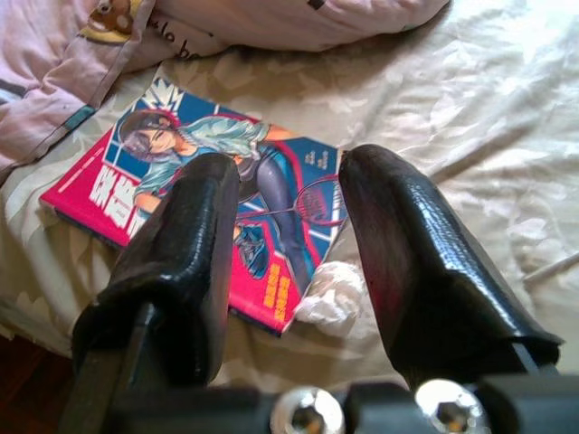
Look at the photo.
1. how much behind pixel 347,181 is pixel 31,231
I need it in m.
0.16 m
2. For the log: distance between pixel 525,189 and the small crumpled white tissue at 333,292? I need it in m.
0.18 m
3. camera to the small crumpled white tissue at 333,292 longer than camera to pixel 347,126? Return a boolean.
False
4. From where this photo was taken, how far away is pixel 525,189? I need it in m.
0.29 m
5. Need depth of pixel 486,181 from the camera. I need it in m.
0.29 m
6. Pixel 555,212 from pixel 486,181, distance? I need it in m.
0.05 m
